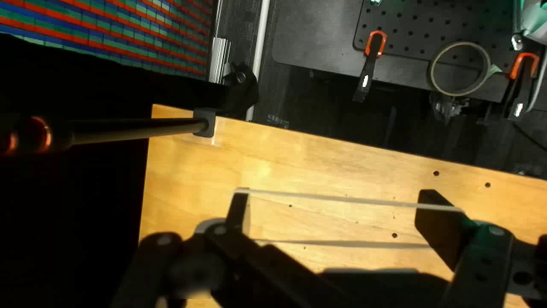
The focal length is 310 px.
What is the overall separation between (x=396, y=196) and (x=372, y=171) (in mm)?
63

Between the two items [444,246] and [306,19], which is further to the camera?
[306,19]

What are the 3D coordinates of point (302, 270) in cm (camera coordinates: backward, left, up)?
(-8.7, -0.8, -3.2)

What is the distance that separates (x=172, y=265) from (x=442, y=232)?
11.1cm

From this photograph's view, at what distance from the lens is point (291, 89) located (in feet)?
4.824

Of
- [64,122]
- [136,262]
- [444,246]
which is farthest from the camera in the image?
[64,122]

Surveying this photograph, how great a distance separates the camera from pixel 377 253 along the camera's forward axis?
22.80 inches

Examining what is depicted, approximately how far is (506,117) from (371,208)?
268 mm

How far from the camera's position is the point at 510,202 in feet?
1.754

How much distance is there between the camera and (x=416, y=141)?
134.8 centimetres

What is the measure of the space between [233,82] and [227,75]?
0.146 ft

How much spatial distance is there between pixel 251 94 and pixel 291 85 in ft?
0.655

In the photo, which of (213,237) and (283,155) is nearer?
(213,237)

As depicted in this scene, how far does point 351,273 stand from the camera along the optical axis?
94 mm

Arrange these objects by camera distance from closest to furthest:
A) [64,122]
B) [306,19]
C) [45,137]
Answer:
[45,137], [64,122], [306,19]

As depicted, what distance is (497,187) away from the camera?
53.8 centimetres

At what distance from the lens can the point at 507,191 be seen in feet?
1.755

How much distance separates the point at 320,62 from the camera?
24.23 inches

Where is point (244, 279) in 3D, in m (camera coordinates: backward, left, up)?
(-0.093, 0.009, -0.037)

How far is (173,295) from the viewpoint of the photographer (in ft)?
0.341

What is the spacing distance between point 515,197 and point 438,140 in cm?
85.1

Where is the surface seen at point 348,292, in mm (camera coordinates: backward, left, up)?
(-83, -19, -36)

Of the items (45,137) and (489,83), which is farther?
(489,83)
